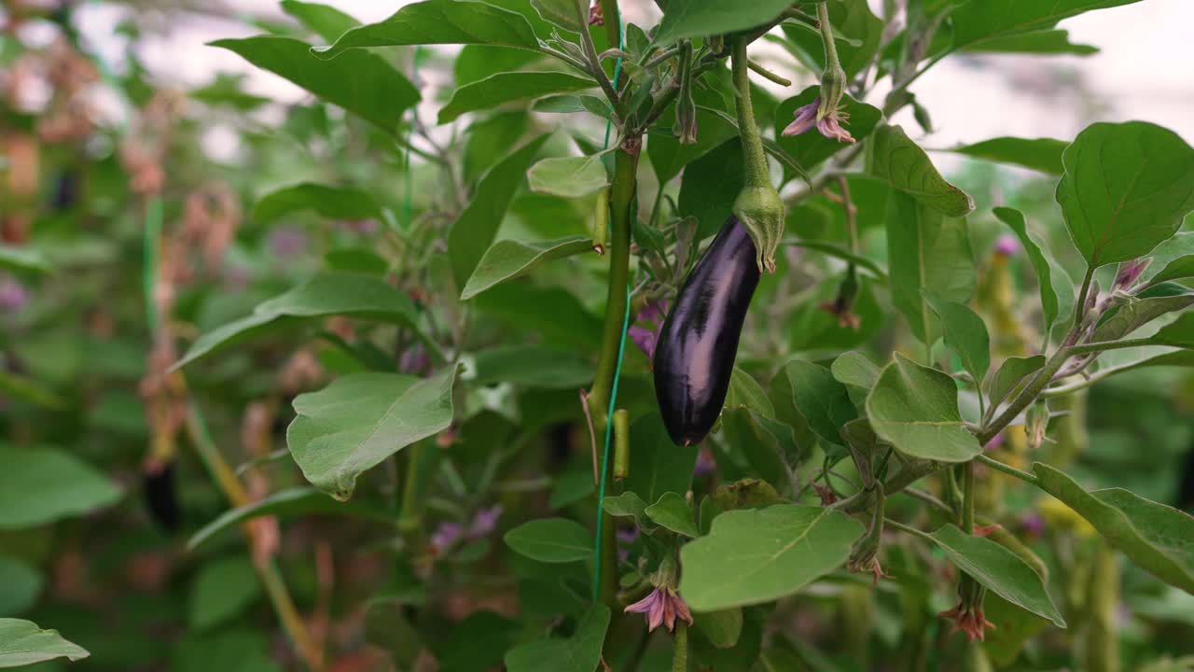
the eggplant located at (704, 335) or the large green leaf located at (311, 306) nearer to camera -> I'd say the eggplant.
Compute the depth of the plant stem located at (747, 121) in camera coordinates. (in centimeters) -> The camera is 67.7 centimetres from the plant stem located at (747, 121).
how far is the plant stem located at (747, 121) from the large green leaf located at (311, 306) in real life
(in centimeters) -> Around 40.7 centimetres.
